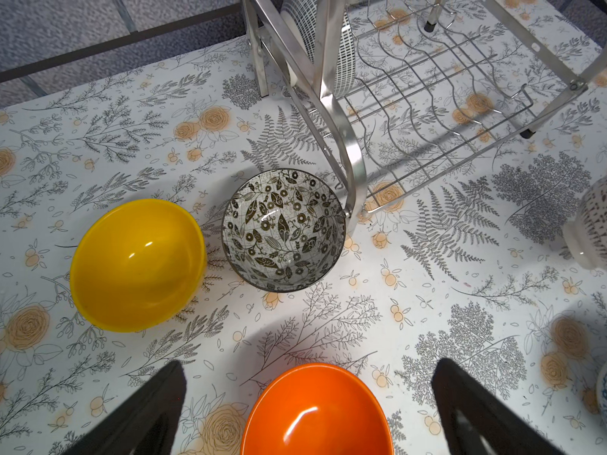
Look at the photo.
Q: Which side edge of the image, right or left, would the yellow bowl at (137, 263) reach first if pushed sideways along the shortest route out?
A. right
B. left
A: B
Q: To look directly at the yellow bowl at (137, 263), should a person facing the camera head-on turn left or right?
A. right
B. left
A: A
